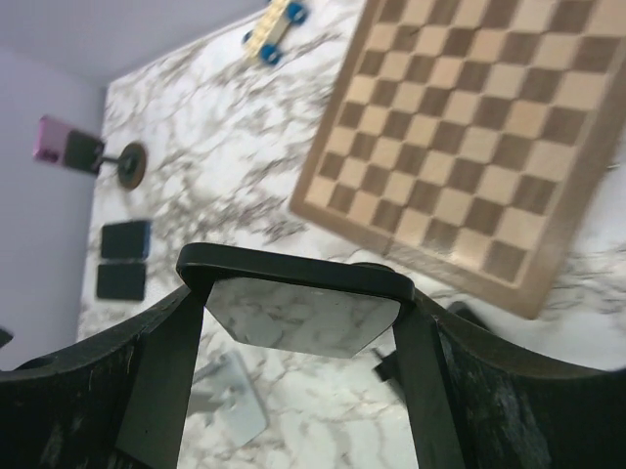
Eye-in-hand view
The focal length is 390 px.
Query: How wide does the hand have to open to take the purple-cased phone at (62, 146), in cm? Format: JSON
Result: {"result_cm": 6.7}
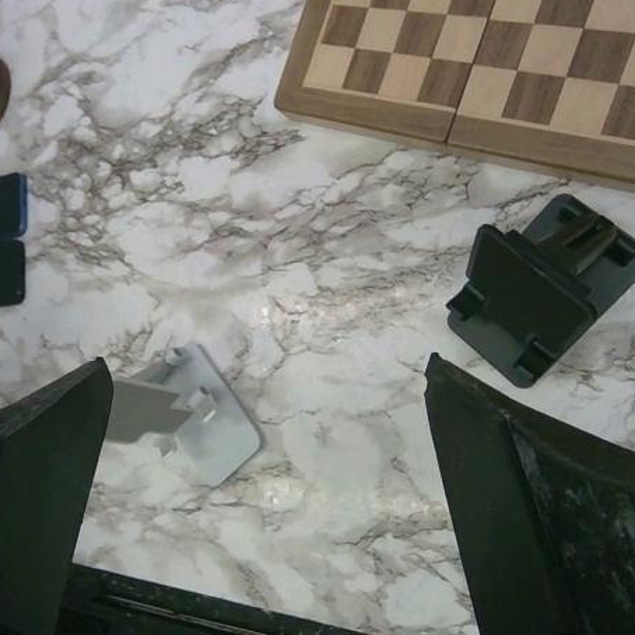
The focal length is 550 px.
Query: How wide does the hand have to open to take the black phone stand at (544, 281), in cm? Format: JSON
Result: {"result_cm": 6.6}
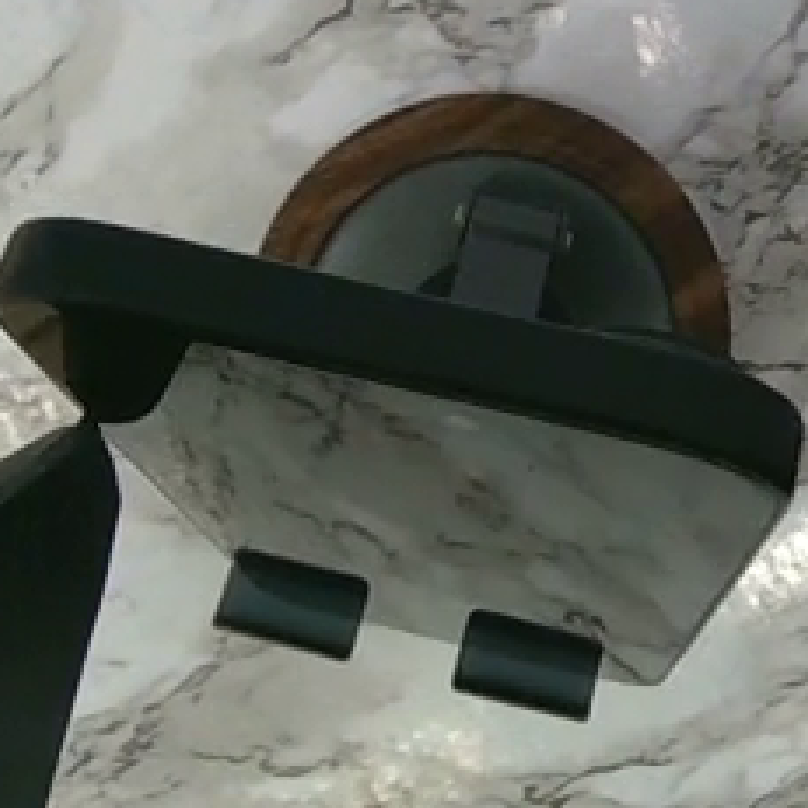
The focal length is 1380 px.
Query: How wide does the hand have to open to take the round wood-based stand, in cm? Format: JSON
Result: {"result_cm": 3.8}
